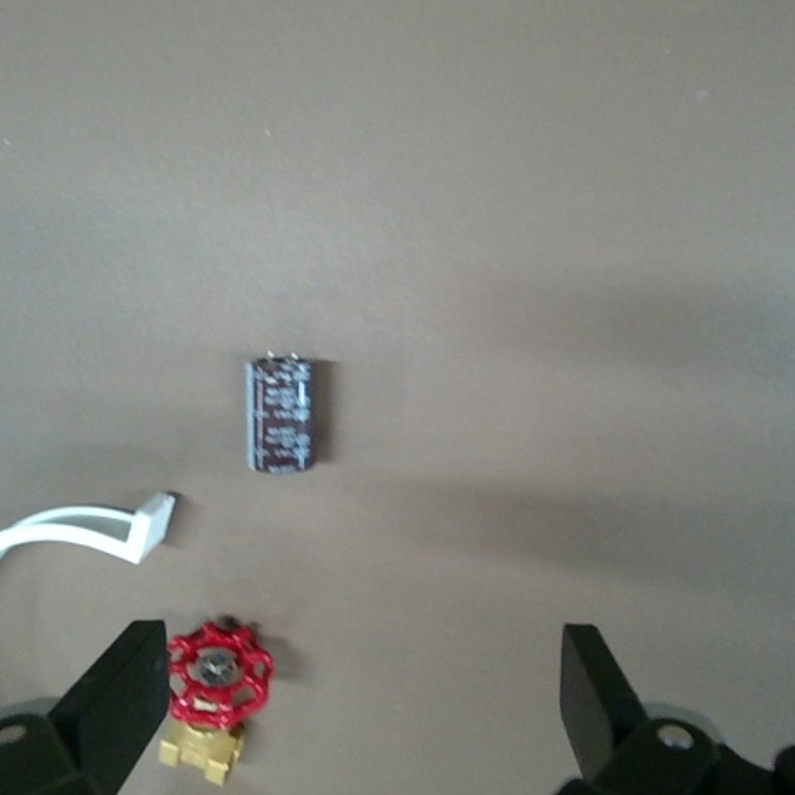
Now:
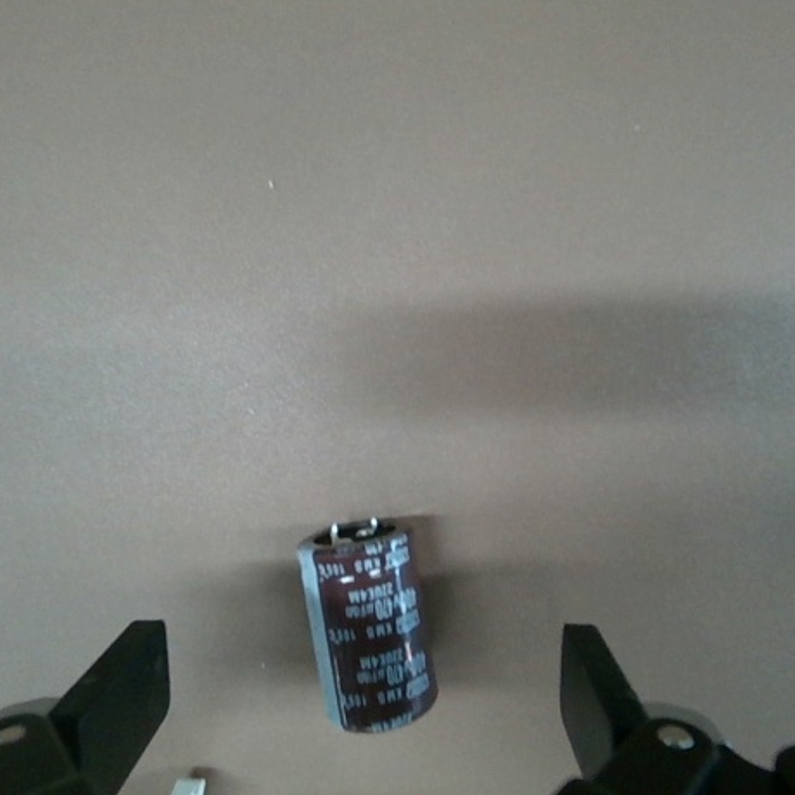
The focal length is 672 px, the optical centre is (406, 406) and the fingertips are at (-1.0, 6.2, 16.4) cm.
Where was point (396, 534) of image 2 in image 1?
[305, 363]
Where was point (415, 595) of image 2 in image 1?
[309, 401]
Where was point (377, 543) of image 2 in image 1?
[289, 364]
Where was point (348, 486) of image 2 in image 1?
[288, 334]
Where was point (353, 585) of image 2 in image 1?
[271, 383]
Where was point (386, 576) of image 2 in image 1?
[292, 384]
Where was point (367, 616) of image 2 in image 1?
[276, 404]
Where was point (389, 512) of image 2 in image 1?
[308, 354]
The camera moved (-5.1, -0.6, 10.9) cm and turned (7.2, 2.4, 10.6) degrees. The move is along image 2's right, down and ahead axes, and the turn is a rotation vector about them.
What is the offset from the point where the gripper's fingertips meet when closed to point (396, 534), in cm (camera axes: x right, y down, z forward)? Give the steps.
Match in image 1: (305, 363)
Lens distortion: small
Corrected for the turn = (305, 363) rotated by (-7.2, -2.4, -10.6) degrees = (278, 469)
Parallax in x = 278 - 396 = -118 px
Pixels from centre = 278 - 406 = -128 px
Depth = (focal length · move right - pixels from centre · move ahead) / parallax = (672 · (-5.1) - (-128) · 10.9) / (-118) = (-3427.2 - (-1395.2)) / (-118) = -2032 / (-118) = 17.2 cm
Right of the camera = (x - centre x) · depth / focal length = (396 - 406) · 17.2 / 672 = -0.3 cm
Down from the camera = (y - centre y) · depth / focal length = (534 - 406) · 17.2 / 672 = 3.3 cm
From the fingertips = (right, down, depth) - fingertips = (-0.3, 3.3, 17.2) - (-1.0, 6.2, 16.4) = (0.7, -2.9, 0.8) cm
Between the fingers? no
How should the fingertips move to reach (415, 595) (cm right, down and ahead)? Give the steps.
Match in image 1: (309, 401)
Lens distortion: small
Corrected for the turn = (309, 401) rotated by (-7.2, -2.4, -10.6) degrees = (288, 507)
Parallax in x = 288 - 415 = -127 px
Pixels from centre = 288 - 406 = -118 px
Depth = (focal length · move right - pixels from centre · move ahead) / parallax = (672 · (-5.1) - (-118) · 10.9) / (-127) = (-3427.2 - (-1286.2)) / (-127) = -2141 / (-127) = 16.9 cm
Right of the camera = (x - centre x) · depth / focal length = (415 - 406) · 16.9 / 672 = 0.2 cm
Down from the camera = (y - centre y) · depth / focal length = (595 - 406) · 16.9 / 672 = 4.8 cm
From the fingertips = (right, down, depth) - fingertips = (0.2, 4.8, 16.9) - (-1.0, 6.2, 16.4) = (1.2, -1.4, 0.5) cm
Between the fingers? maybe
